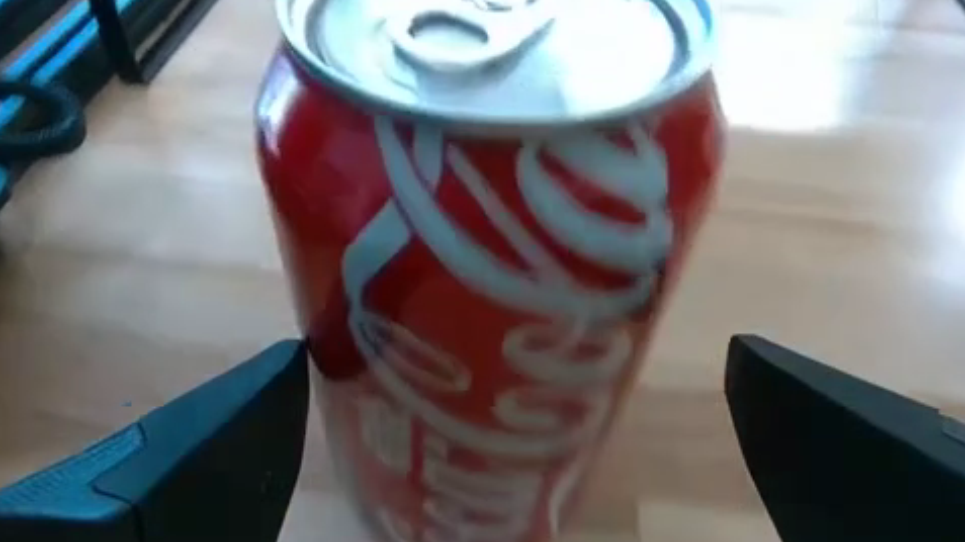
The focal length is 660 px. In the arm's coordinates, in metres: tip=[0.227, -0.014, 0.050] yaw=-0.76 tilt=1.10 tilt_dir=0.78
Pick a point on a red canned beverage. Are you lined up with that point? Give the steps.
Red canned beverage: at (488, 110)
Spot straight below the gripper: (520, 372)
Error right in the image ≈ -0.010 m
Error up in the image ≈ -0.005 m, ignoring height (the point only appears above the landing spot because of the viewpoint)
Image right, in the arm's axes = (cos(yaw), sin(yaw)) = (cos(-0.76), sin(-0.76)) = (0.725, -0.689)
Image up, in the arm's axes = (-sin(yaw), cos(yaw)) = (0.689, 0.725)
Move = error right × image right + error up × image up = -0.010 × (0.725, -0.689) + (-0.005) × (0.689, 0.725) = (-0.011, 0.003) m
New position = tip + move = (0.227, -0.014) + (-0.011, 0.003) = (0.216, -0.011) m
Distance to move = √((-0.011)² + 0.003²) = 0.011 m
Lined up (within 0.02 m)? 0.011 < 0.02, so yes
